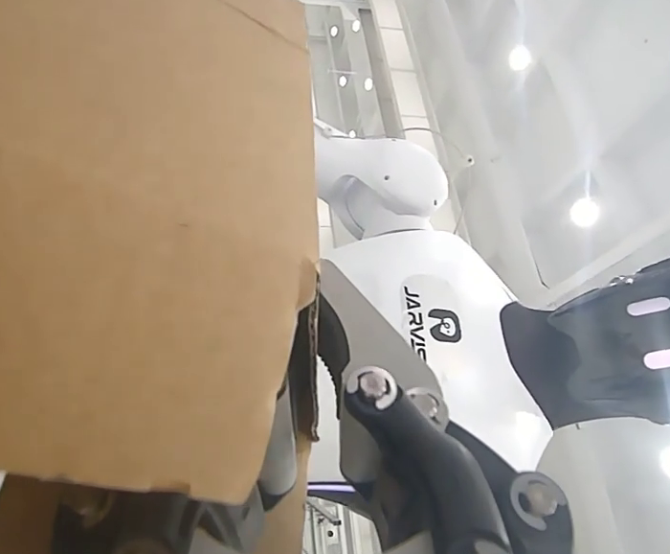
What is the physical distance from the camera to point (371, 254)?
0.465 m

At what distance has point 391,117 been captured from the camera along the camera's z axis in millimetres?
6146

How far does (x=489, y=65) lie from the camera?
217.53 inches

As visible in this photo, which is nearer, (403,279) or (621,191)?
(403,279)

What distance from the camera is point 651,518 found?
3926 mm

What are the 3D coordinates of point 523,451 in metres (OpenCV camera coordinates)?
(0.177, 0.164, 0.435)

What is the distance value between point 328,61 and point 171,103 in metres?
7.483

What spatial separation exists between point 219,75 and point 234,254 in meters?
0.037

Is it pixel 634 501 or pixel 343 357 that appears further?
pixel 634 501

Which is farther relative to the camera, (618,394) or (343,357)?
(618,394)

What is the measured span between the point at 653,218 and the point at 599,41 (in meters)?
1.823

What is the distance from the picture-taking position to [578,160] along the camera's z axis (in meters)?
4.653

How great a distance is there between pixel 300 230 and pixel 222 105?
0.027 metres

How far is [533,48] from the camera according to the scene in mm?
4993

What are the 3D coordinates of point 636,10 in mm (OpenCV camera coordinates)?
(2793, -2467, 4147)

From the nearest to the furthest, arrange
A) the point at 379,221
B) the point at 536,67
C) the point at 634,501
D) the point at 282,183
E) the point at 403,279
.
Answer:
the point at 282,183 < the point at 403,279 < the point at 379,221 < the point at 634,501 < the point at 536,67

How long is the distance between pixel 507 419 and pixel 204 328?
0.416 meters

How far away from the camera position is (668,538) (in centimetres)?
380.9

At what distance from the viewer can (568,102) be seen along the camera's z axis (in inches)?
182.74

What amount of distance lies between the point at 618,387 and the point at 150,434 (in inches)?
19.96

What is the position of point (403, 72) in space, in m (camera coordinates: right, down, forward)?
(0.930, -2.774, 6.186)

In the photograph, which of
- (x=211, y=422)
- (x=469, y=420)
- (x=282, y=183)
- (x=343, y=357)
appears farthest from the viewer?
(x=469, y=420)

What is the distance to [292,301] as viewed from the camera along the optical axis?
67 mm
